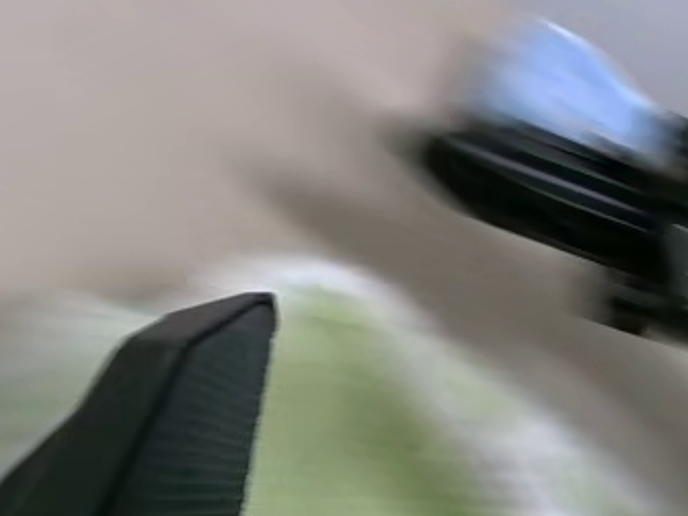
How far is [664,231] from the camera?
212 mm

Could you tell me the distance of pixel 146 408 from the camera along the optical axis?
0.233 ft

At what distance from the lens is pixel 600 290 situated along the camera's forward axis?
0.23m

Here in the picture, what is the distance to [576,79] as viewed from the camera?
0.43 metres

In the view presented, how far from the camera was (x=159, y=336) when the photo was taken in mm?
82

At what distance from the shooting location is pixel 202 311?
0.305 ft

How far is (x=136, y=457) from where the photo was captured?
0.07 m

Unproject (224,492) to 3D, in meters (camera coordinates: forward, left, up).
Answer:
(0.089, 0.012, -0.025)

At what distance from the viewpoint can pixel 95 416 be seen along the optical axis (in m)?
0.07

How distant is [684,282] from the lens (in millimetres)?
208
